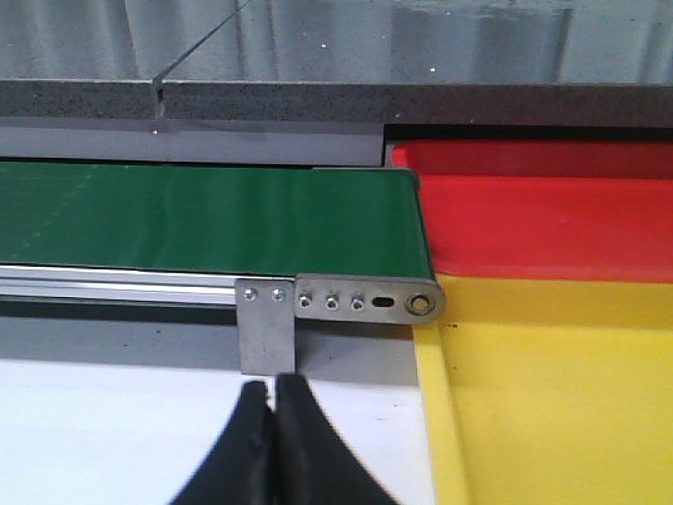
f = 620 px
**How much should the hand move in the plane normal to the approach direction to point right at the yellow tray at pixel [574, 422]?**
15.8 centimeters right / 12.7 centimeters down

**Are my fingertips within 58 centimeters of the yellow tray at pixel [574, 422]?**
Yes

